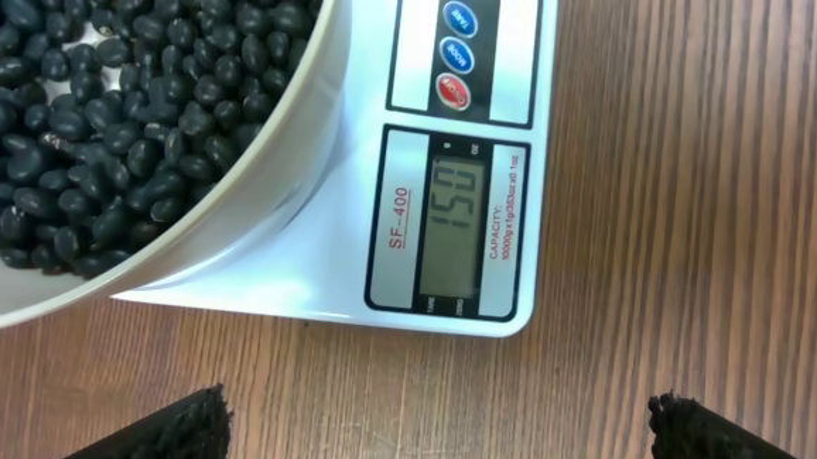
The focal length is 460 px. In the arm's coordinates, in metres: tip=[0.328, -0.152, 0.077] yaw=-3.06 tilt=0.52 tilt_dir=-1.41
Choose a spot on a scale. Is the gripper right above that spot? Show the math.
Scale: at (404, 247)
Going straight down, the gripper lands at: (459, 355)
Gap right in the picture ≈ -0.020 m
Gap up in the picture ≈ 0.041 m
Picture right, in the arm's axes = (cos(yaw), sin(yaw)) = (cos(-3.06), sin(-3.06)) = (-0.997, -0.082)
Picture up, in the arm's axes = (-sin(yaw), cos(yaw)) = (0.082, -0.997)
Move = gap right × picture right + gap up × picture up = -0.020 × (-0.997, -0.082) + 0.041 × (0.082, -0.997) = (0.023, -0.039) m
New position = tip + move = (0.328, -0.152) + (0.023, -0.039) = (0.351, -0.191) m
Distance to move = √(0.023² + (-0.039)²) = 0.045 m
Lined up (within 0.02 m)? 0.045 ≥ 0.02, so no
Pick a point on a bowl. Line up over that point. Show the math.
Bowl: at (279, 164)
Going straight down, the gripper lands at: (459, 355)
Gap right in the picture ≈ -0.037 m
Gap up in the picture ≈ 0.053 m
Picture right, in the arm's axes = (cos(yaw), sin(yaw)) = (cos(-3.06), sin(-3.06)) = (-0.997, -0.082)
Picture up, in the arm's axes = (-sin(yaw), cos(yaw)) = (0.082, -0.997)
Move = gap right × picture right + gap up × picture up = -0.037 × (-0.997, -0.082) + 0.053 × (0.082, -0.997) = (0.041, -0.050) m
New position = tip + move = (0.328, -0.152) + (0.041, -0.050) = (0.369, -0.202) m
Distance to move = √(0.041² + (-0.050)²) = 0.065 m
Lined up before moving (within 0.02 m)? 0.065 ≥ 0.02, so no
